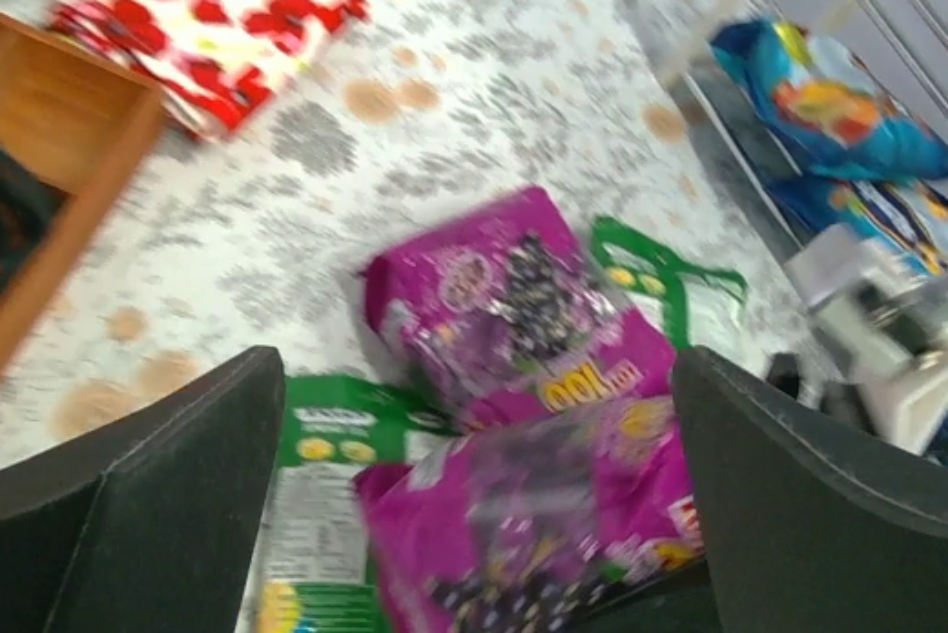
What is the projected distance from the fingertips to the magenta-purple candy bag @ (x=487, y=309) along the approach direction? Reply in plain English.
The remaining forward travel before the fingers are even with the magenta-purple candy bag @ (x=487, y=309) is 19cm.
